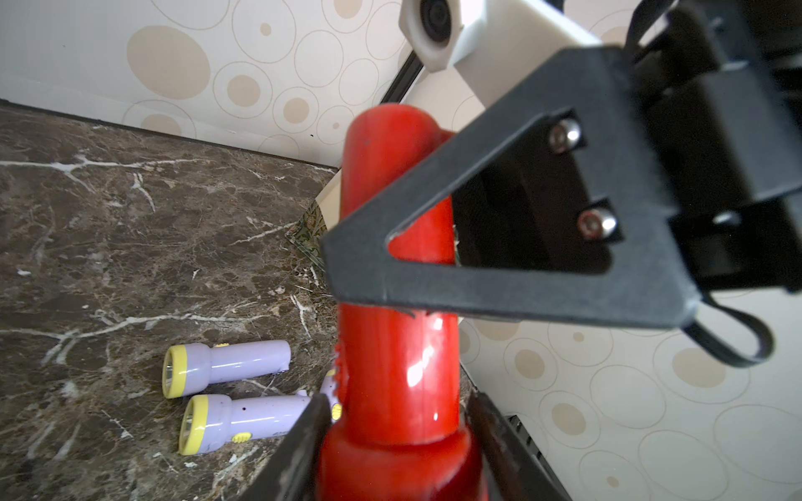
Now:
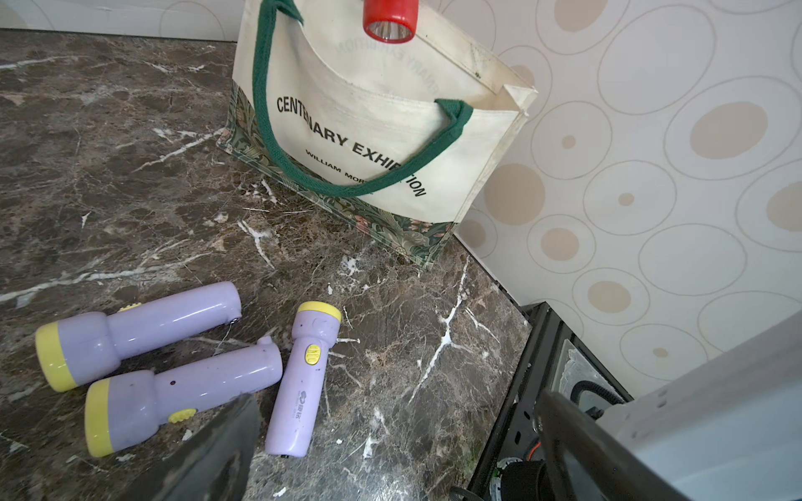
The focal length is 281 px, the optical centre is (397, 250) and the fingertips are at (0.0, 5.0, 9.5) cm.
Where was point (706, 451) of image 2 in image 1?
out of view
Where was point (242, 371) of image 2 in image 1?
[287, 413]
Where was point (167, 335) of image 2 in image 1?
[241, 372]
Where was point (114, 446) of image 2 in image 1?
[199, 449]
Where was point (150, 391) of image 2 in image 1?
[229, 411]
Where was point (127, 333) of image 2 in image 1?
[219, 364]
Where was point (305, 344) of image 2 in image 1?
[332, 402]
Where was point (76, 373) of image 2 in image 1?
[187, 385]
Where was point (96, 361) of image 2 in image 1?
[199, 380]
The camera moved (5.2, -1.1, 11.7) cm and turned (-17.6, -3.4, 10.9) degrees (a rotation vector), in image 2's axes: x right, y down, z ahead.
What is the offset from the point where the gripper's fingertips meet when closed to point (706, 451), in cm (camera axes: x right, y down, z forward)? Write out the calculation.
Same point in image 1: out of view, so can't triangulate
Depth by eye ≈ 15.6 cm
Right of the camera ≈ 17.3 cm
Down from the camera ≈ 10.5 cm
Offset = (right, down, depth) - fingertips = (17.3, 10.5, 15.6) - (0.0, 5.0, 9.5) = (17.3, 5.5, 6.1) cm
Between the fingers? no
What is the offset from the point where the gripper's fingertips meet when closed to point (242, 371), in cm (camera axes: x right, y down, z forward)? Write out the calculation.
Same point in image 1: (287, 413)
Lens distortion: small
Without the rotation = (287, 413) rotated by (17.6, 3.4, -10.9) degrees = (338, 324)
Parallax in x = 338 - 242 = 96 px
Pixels from centre = 338 - 397 = -59 px
Depth = (focal length × move right - pixels from centre × move ahead) / parallax = (281 × 5.2 - (-59) × 11.7) / 96 = (1461.2 - (-690.3)) / 96 = 2151.5 / 96 = 22.4 cm
Right of the camera ≈ -12.3 cm
Down from the camera ≈ 9.1 cm
Offset = (right, down, depth) - fingertips = (-12.3, 9.1, 22.4) - (0.0, 5.0, 9.5) = (-12.3, 4.1, 12.9) cm
Between the fingers? no
